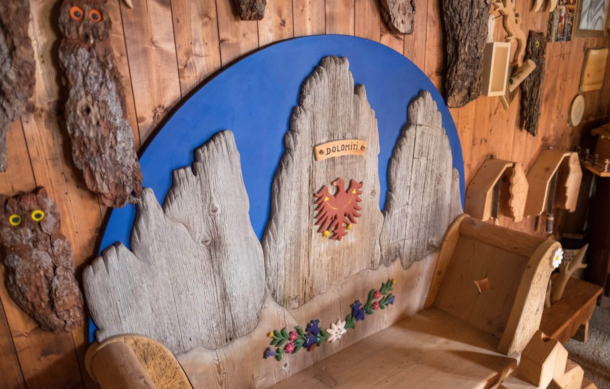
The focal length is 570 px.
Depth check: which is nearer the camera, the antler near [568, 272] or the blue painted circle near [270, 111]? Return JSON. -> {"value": "blue painted circle"}
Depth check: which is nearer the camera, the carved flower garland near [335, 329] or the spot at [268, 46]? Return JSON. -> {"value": "spot at [268, 46]"}
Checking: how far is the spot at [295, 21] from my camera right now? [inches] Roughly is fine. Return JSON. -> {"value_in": 65}
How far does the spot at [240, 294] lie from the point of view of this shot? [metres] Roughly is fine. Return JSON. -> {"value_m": 1.69}
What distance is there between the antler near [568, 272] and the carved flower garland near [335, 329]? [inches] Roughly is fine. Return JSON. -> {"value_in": 53}
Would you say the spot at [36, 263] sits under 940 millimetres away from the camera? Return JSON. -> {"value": false}
